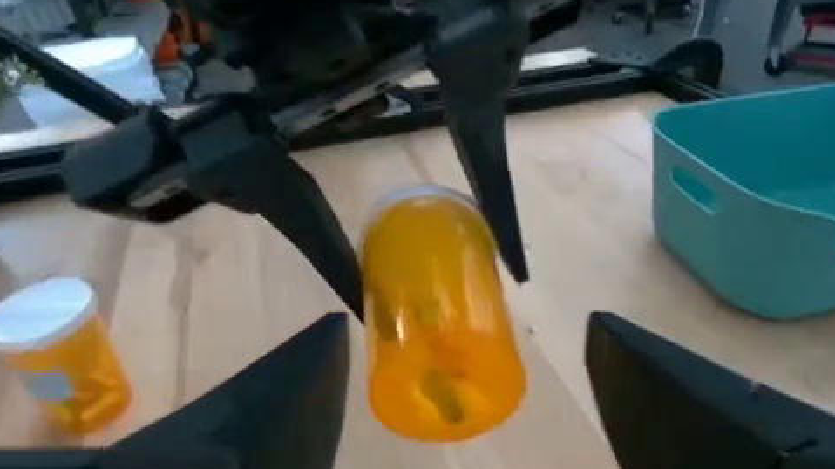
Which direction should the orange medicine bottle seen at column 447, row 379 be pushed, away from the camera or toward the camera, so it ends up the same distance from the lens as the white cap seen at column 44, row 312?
away from the camera
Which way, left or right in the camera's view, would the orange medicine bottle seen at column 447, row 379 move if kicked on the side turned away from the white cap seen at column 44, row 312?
left
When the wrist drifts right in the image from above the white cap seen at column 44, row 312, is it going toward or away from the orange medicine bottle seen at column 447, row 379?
toward
